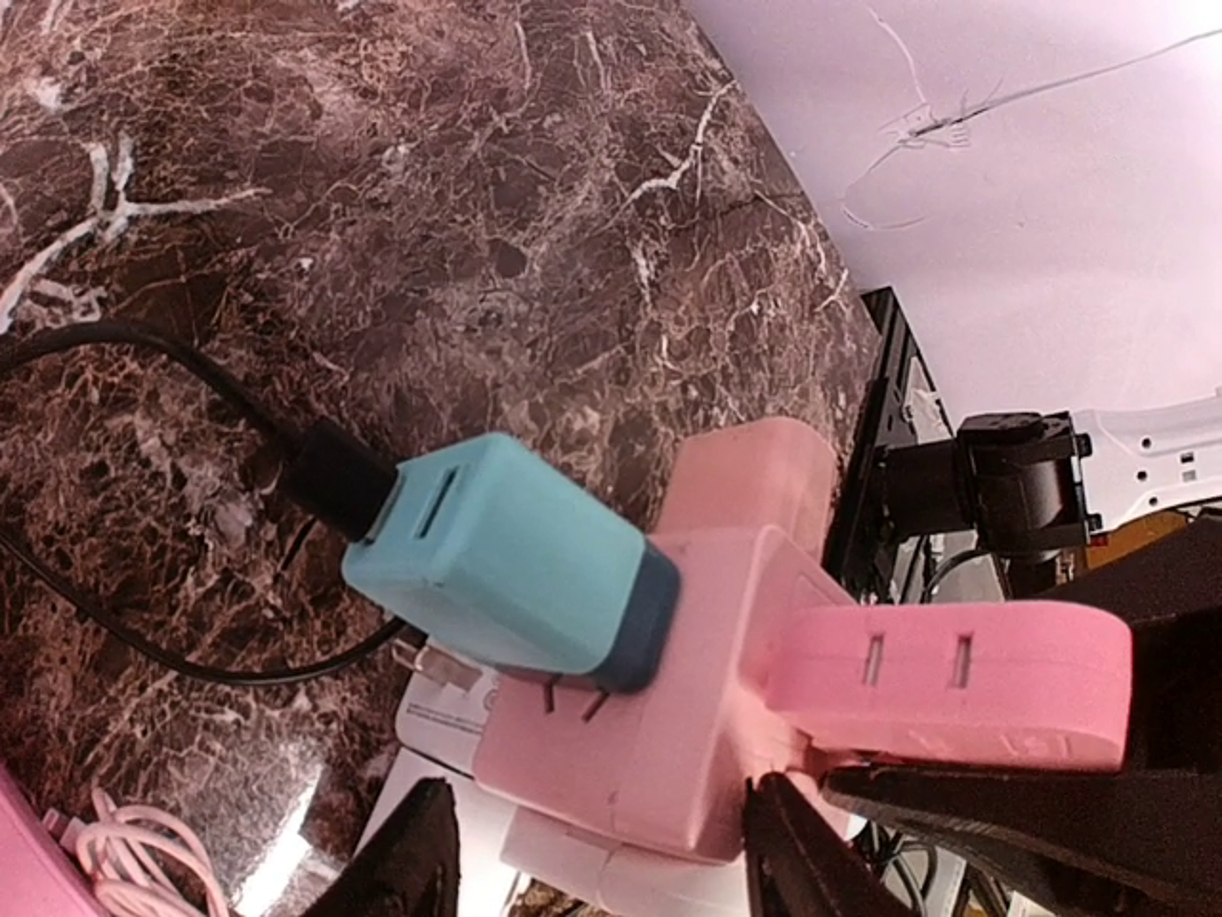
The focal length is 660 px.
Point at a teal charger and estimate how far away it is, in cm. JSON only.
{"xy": [489, 553], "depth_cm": 8.9}
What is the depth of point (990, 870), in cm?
9.8
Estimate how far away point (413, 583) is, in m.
0.089
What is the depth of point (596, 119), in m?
0.282
